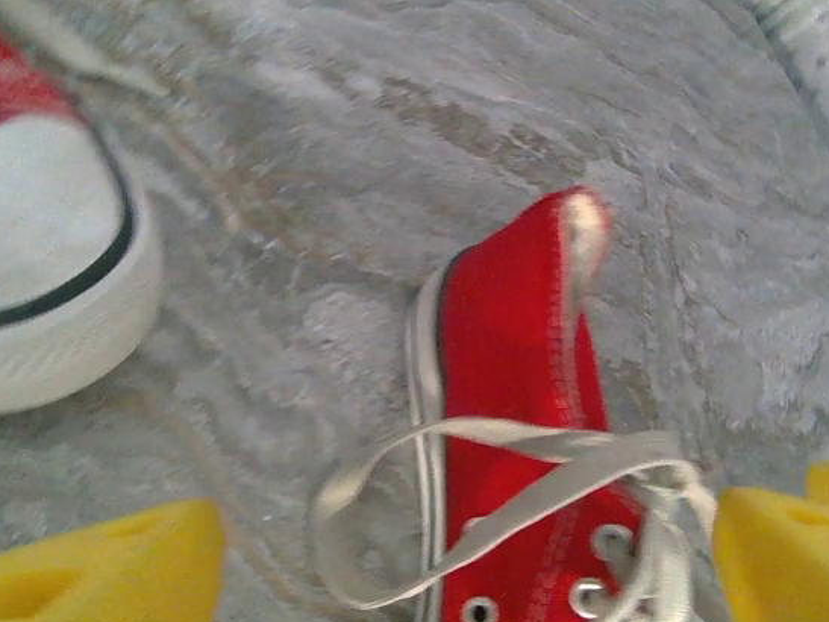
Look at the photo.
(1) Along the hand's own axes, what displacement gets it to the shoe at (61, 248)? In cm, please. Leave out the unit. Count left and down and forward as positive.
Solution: [+8.6, -2.8, +4.9]
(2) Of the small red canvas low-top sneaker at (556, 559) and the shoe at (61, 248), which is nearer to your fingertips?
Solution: small red canvas low-top sneaker
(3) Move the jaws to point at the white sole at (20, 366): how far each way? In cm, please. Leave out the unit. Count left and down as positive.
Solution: [+8.9, -0.9]
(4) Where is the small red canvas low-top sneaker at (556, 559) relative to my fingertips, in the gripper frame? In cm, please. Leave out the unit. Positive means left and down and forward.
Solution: [-2.5, +5.4, +4.1]
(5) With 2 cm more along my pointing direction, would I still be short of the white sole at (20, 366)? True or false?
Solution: True
